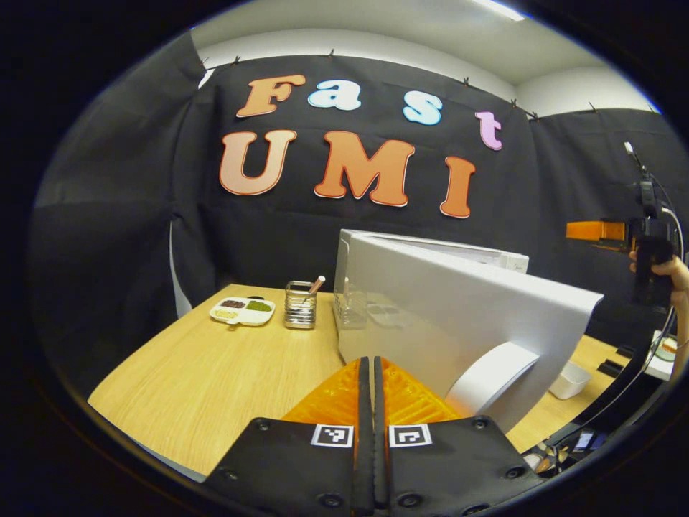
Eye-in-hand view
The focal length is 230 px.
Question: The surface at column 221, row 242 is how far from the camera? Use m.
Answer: approx. 0.844 m

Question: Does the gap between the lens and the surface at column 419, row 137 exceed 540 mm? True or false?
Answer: true

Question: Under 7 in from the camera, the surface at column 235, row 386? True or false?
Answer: false

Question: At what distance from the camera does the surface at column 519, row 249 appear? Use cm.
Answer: approx. 93.5 cm

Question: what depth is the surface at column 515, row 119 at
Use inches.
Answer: approx. 33.3 in

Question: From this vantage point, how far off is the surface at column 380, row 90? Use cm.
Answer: approx. 77.4 cm

